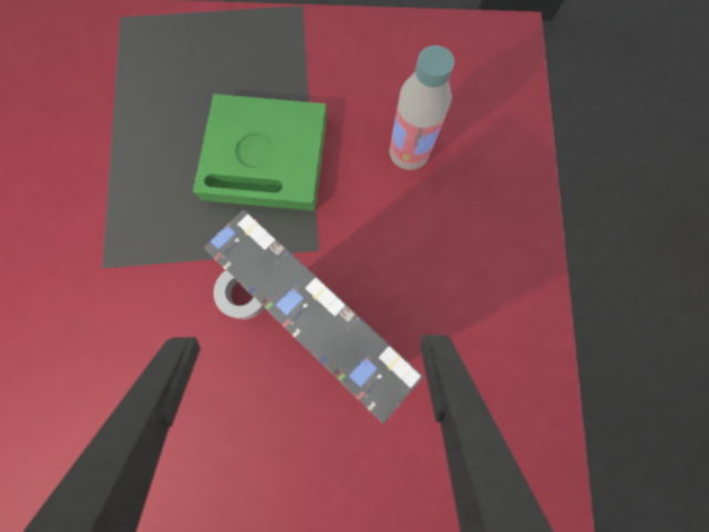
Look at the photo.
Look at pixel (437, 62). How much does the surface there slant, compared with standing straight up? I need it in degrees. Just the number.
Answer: 90
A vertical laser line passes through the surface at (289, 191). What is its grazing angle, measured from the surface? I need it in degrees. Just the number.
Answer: 90
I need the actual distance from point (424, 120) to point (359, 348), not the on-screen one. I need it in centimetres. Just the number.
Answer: 24.1
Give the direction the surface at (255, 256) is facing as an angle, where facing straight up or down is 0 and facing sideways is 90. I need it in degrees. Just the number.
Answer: 0
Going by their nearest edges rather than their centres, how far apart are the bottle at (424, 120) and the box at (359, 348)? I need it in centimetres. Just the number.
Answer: 17.8
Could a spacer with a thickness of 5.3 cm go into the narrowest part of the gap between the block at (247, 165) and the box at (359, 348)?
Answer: Yes
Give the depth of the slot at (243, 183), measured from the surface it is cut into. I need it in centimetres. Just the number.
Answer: 1.9
